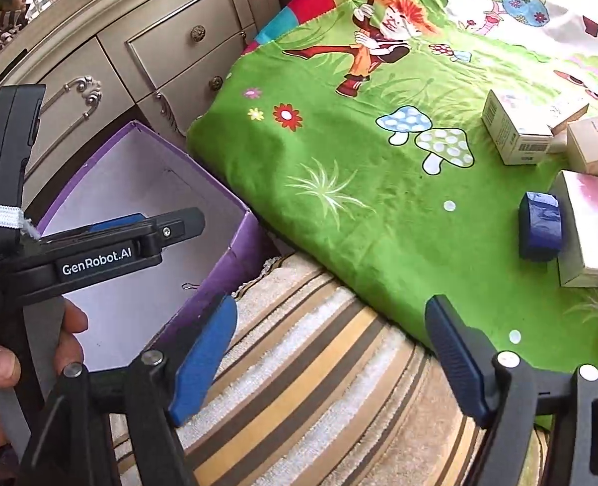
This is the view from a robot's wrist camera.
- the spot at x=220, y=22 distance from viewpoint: 0.436 m
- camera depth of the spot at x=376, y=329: 0.179 m
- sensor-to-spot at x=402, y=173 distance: 0.239 m
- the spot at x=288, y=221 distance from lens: 0.238 m
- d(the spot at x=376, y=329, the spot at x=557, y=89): 0.391 m
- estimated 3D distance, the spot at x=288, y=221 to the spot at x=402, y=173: 0.103 m
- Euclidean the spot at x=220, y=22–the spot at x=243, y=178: 0.386 m
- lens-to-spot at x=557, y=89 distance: 0.255 m
